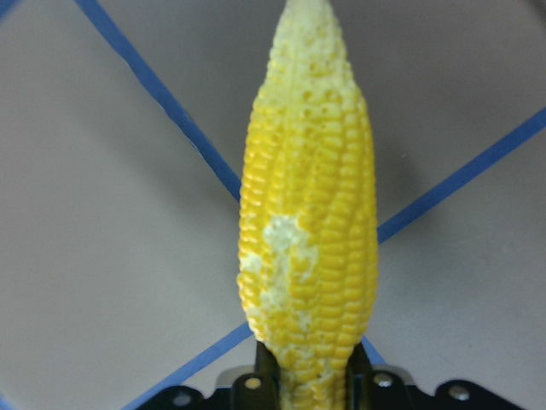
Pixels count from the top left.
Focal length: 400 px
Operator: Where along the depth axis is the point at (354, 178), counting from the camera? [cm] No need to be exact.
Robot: 12 cm.
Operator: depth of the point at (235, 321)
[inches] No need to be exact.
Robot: 11 in.
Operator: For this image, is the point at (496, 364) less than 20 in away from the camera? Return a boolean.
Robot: True
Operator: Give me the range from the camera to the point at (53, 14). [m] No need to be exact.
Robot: 0.23 m.
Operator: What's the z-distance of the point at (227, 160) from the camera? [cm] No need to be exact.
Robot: 24 cm.
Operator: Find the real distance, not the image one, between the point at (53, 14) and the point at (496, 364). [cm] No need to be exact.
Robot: 35 cm.
